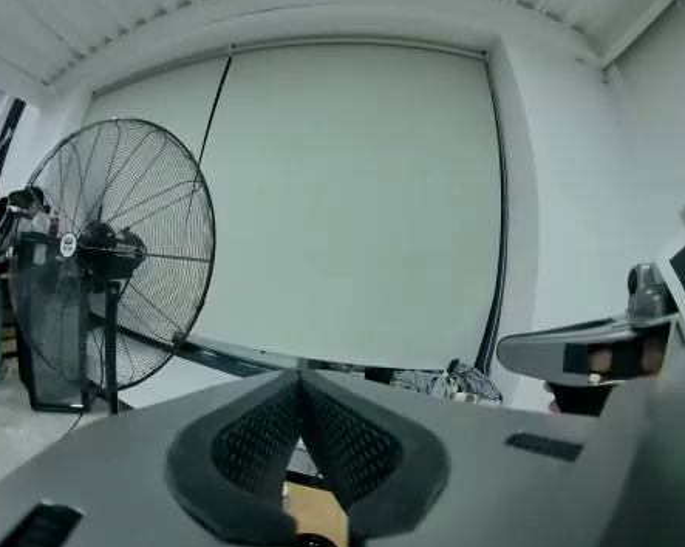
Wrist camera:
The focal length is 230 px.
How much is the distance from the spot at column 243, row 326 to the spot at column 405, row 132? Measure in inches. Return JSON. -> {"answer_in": 55}
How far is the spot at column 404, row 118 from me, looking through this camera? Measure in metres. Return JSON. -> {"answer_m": 1.15}
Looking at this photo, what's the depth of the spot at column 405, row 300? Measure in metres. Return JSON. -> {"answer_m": 1.17}
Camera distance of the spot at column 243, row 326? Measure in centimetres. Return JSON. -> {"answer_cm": 117}
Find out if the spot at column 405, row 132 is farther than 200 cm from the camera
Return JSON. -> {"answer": false}
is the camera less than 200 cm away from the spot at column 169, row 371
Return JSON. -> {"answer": true}
